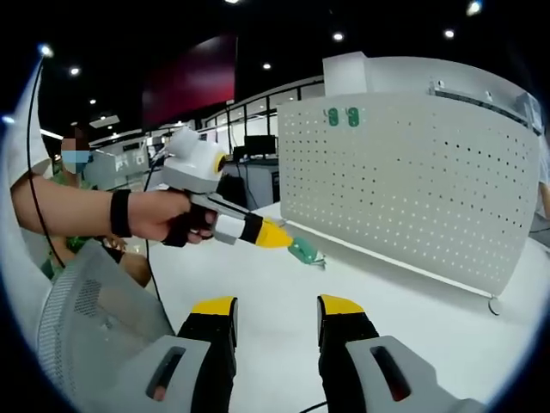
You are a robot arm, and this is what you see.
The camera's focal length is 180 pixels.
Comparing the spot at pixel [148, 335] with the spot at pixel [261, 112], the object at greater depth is the spot at pixel [261, 112].
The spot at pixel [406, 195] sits twelve inches from the camera.
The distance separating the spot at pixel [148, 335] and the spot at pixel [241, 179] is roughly one hundred one inches.
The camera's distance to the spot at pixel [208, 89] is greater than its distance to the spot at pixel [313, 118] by five inches.
